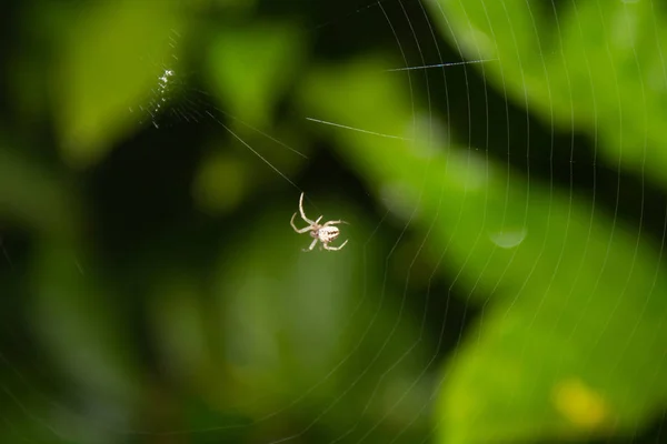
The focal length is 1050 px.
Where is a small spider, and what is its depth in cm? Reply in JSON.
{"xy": [318, 230], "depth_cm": 20.0}
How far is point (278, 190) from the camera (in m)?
0.195
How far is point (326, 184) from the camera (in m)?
0.193
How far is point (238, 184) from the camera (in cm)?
19.2
